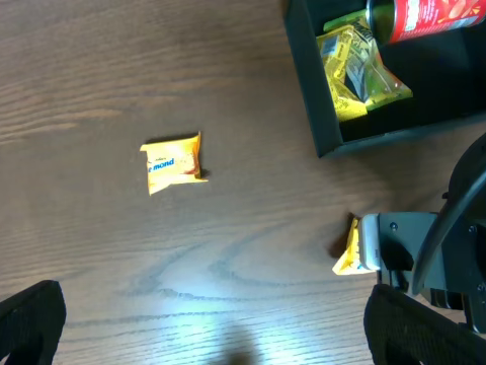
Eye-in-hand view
To close the gap between the green packet at (379, 87) and the yellow snack packet at (172, 155) by moving only the green packet at (379, 87), which way should the arm slide it in the image, left or right?
Left.
If the green packet at (379, 87) had been mistakenly moved to exactly where the yellow snack packet at (172, 155) is, which way would it need to go back in the image, right or left?
Right.
